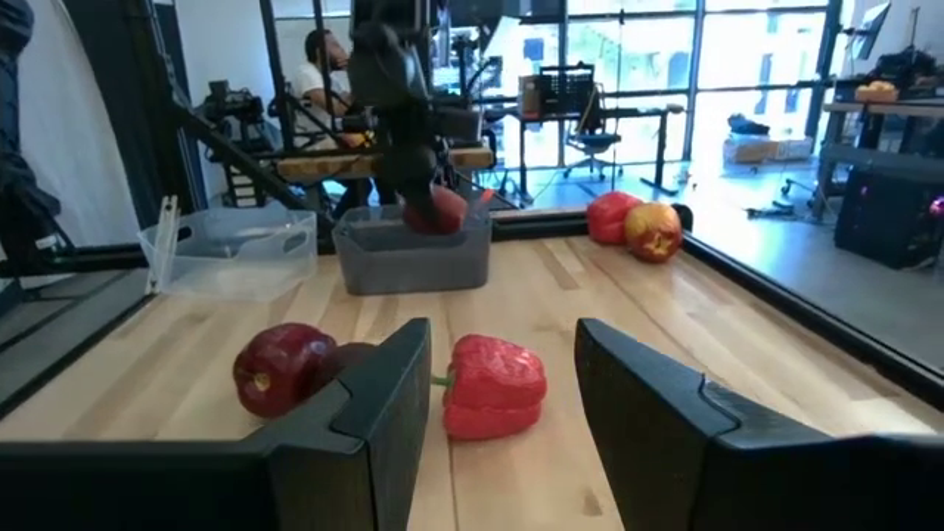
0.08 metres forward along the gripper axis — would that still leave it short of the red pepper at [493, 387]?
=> yes
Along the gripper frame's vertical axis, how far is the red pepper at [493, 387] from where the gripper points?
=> down: 0.138 metres
